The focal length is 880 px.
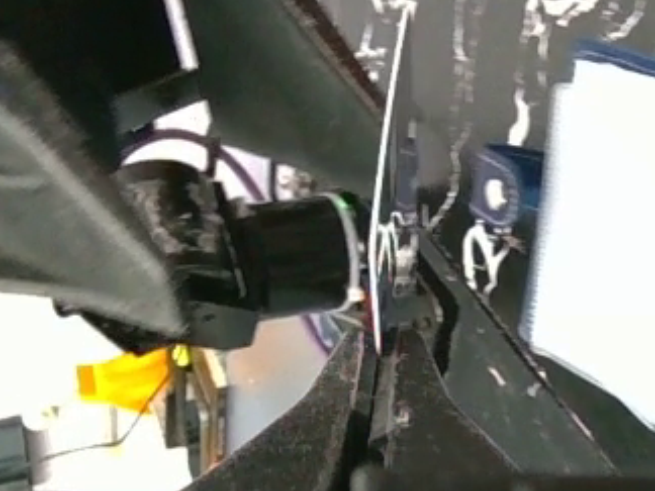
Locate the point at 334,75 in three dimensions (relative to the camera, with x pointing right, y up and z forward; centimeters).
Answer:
(0.2, 3.5, 18.1)

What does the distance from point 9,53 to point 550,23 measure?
19.6 cm

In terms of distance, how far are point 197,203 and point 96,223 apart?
27.5 cm

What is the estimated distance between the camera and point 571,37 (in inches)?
11.32

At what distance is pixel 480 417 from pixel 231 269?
0.133m

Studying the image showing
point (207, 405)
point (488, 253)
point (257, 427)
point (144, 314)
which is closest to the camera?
point (144, 314)

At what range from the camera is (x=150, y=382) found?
0.978 meters

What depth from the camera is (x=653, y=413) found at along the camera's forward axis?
0.244 metres

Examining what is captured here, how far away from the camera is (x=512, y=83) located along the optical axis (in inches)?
12.79

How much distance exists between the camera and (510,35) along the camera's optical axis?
1.053ft

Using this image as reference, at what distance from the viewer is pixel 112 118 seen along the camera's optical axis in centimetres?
21.9

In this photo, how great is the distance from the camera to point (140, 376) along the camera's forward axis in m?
0.971

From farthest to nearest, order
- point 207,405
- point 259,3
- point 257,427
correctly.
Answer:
point 207,405 → point 257,427 → point 259,3

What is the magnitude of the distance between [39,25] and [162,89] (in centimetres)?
3.5

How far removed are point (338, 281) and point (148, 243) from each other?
0.306 metres

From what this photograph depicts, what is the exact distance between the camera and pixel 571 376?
1.018ft

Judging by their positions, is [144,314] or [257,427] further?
[257,427]

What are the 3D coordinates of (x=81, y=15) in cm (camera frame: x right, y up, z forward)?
(-5.5, 5.3, 20.7)

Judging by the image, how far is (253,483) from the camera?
0.081m

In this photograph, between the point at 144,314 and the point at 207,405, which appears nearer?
the point at 144,314

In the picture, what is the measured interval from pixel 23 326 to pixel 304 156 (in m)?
0.274

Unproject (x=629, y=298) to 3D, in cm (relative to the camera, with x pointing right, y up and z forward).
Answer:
(8.5, -1.5, 24.0)

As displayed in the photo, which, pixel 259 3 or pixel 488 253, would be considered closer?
pixel 259 3
